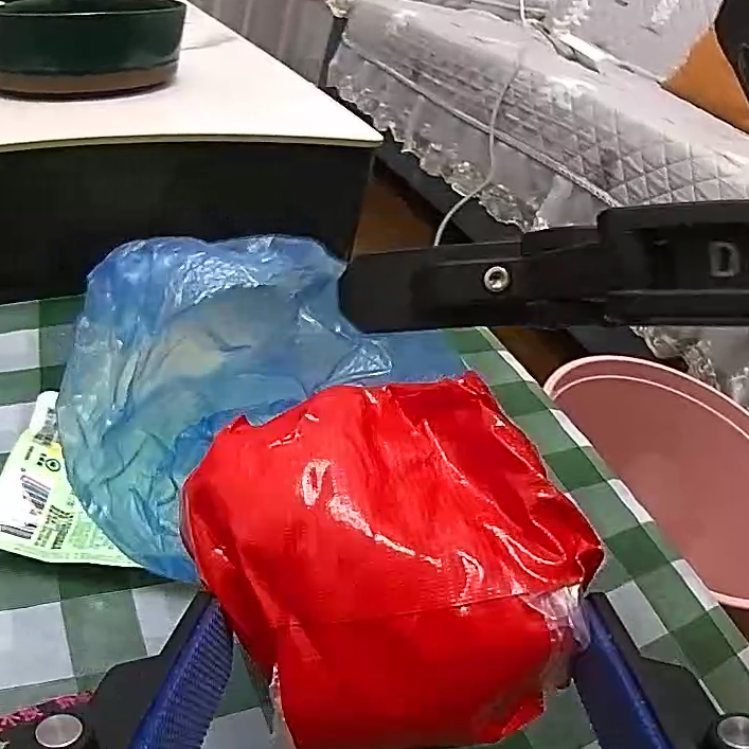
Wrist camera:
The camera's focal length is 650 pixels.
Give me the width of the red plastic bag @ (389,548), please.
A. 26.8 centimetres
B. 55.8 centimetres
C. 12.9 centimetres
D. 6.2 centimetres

D

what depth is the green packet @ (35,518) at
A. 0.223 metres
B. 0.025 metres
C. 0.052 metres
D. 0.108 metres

A

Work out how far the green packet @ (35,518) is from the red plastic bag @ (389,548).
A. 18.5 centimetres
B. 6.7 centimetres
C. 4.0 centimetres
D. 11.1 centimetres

A

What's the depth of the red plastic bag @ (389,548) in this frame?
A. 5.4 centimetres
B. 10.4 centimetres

B

